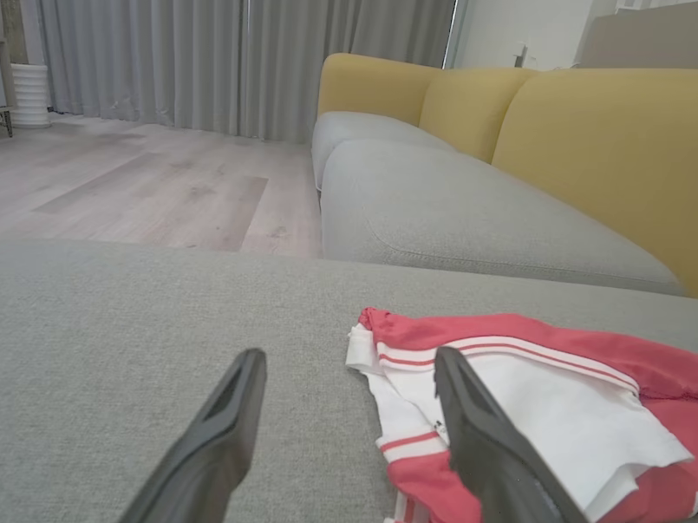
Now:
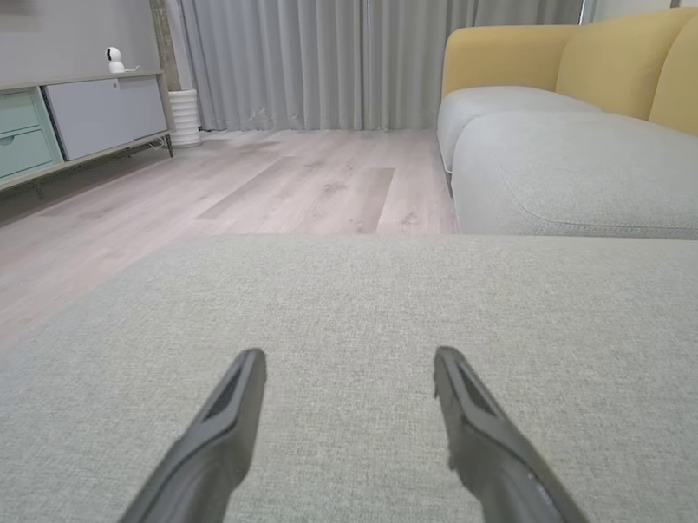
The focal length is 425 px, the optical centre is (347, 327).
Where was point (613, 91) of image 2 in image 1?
[465, 133]
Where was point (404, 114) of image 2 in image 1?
[281, 125]
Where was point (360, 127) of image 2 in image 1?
[235, 133]
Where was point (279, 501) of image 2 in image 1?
out of view
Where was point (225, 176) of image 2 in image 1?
[76, 166]
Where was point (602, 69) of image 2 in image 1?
[457, 112]
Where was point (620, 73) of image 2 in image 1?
[471, 118]
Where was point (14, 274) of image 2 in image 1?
out of view
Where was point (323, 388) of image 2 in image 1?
[115, 436]
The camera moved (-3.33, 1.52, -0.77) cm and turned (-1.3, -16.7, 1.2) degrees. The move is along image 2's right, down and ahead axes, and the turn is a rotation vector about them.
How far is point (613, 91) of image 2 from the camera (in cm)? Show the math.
Same point in image 1: (465, 133)
Lens distortion: too large to triangulate
Depth by eye ≈ 155.5 cm
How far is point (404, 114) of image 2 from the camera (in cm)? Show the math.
Same point in image 1: (281, 125)
Lens distortion: small
Without the rotation = (281, 125) rotated by (1.3, 16.7, -1.2) degrees = (401, 114)
Parallax in x = 401 - 404 = -3 px, too small to triangulate
Depth by eye ≈ 332.9 cm
